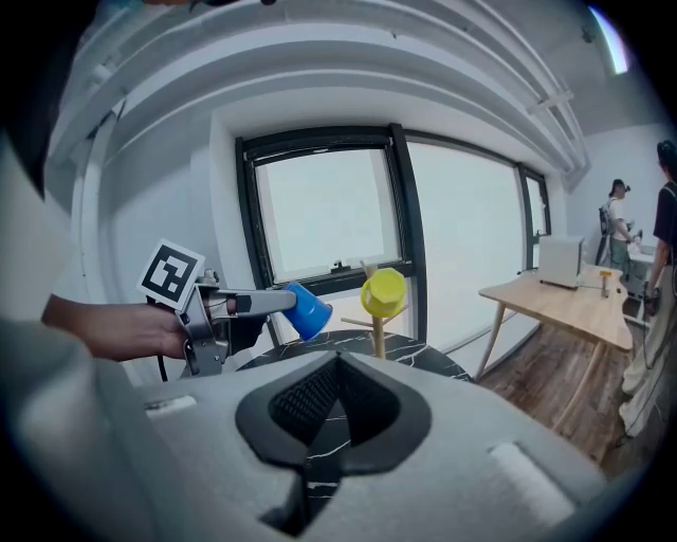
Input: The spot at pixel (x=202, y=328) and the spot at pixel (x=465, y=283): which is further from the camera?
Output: That would be the spot at pixel (x=465, y=283).
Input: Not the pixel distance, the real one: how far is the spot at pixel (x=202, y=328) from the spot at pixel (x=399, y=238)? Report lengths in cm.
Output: About 98.8 cm, straight-line.
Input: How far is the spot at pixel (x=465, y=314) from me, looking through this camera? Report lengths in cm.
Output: I'd say 115.4 cm.
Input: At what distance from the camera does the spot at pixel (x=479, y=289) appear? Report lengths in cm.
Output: I'd estimate 114.1 cm.
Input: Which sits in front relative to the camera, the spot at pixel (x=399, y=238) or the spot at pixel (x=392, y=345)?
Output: That's the spot at pixel (x=392, y=345).
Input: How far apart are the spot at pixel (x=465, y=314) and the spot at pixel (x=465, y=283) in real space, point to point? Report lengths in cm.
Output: Best guess: 29.9 cm.
